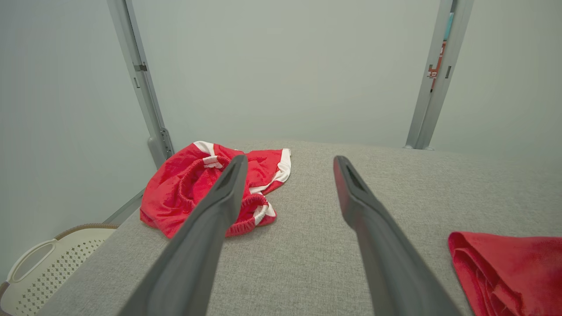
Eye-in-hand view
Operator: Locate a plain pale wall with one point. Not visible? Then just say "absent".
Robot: <285, 66>
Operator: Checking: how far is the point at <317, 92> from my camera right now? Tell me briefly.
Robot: Around 72.1cm.
